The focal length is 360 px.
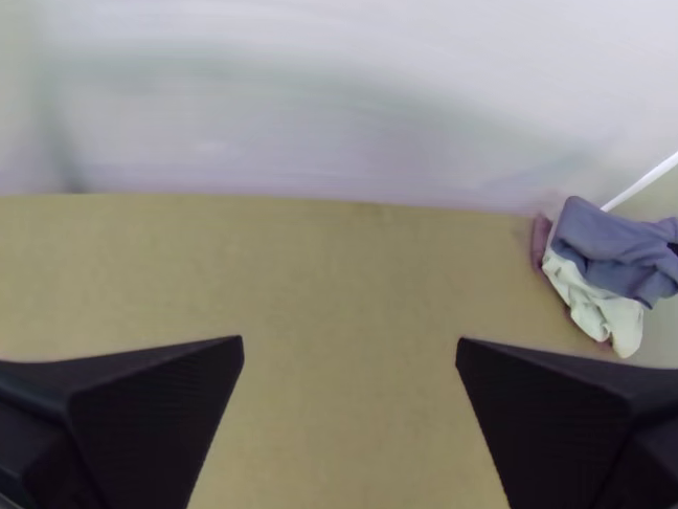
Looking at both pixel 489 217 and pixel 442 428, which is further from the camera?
pixel 489 217

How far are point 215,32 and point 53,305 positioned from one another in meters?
0.345

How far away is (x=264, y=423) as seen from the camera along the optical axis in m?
0.349

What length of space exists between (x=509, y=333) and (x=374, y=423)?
0.268 metres

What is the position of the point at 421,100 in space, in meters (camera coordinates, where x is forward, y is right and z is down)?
(0.454, 0.112, -0.212)

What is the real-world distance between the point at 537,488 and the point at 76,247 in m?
0.462

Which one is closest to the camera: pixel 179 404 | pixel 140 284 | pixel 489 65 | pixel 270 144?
pixel 179 404

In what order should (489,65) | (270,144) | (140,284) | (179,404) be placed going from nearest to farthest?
(179,404)
(140,284)
(489,65)
(270,144)

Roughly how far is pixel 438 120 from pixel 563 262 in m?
0.313

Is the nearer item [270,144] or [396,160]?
[270,144]

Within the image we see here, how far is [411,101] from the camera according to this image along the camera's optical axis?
0.454 m

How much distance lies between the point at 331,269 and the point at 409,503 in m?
0.312

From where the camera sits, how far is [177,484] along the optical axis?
2.57 inches

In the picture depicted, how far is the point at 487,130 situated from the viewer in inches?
20.87

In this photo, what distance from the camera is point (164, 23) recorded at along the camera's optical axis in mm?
278

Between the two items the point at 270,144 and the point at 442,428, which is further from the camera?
the point at 270,144

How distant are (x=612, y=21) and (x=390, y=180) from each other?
0.466 m

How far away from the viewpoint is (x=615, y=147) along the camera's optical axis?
620 millimetres

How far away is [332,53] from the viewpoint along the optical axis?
1.202 ft

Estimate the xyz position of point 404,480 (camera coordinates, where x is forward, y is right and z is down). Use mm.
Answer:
(367, 77, 270)

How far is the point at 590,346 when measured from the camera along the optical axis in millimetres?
577

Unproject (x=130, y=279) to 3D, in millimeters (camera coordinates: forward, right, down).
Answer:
(360, -237, 28)

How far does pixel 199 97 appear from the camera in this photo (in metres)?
0.384
